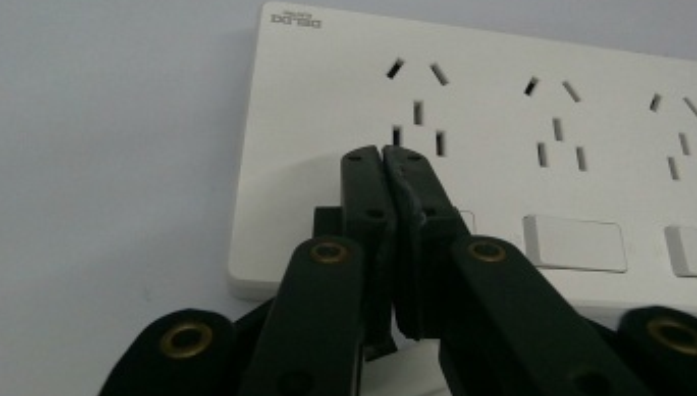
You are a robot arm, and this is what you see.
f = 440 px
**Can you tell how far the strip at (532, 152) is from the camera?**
12.7 cm

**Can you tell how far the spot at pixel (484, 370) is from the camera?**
6.7 cm

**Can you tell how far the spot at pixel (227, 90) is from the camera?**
14.8 cm

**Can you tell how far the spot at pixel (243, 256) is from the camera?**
10.5 cm

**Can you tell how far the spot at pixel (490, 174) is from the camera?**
12.3 cm

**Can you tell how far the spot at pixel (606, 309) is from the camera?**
12.0 cm

